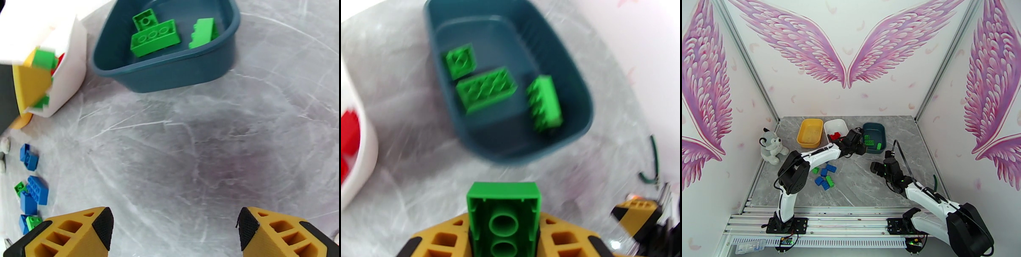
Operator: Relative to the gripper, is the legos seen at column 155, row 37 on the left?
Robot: yes
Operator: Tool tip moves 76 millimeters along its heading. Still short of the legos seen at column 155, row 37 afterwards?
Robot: yes
